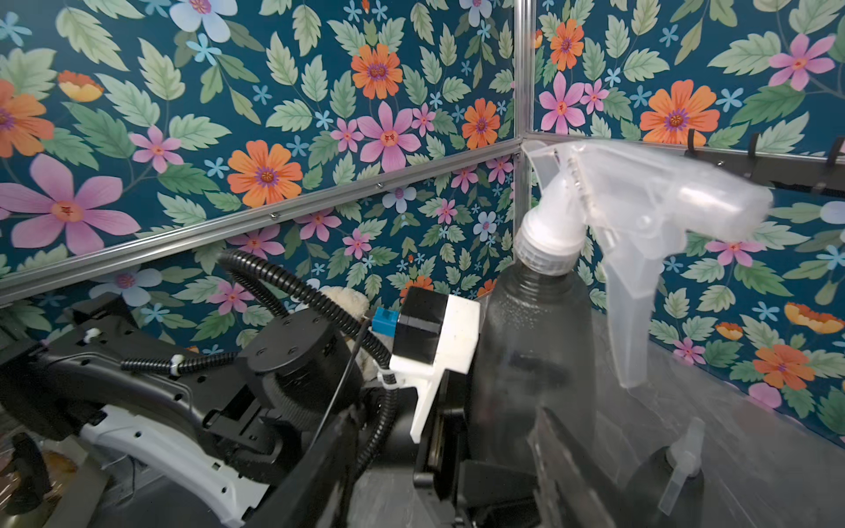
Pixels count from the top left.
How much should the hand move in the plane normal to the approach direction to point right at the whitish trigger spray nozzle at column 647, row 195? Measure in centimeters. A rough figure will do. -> You'd move 6 cm right and 6 cm up.
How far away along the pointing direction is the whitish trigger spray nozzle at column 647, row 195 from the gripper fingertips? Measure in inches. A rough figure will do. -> 1 in.
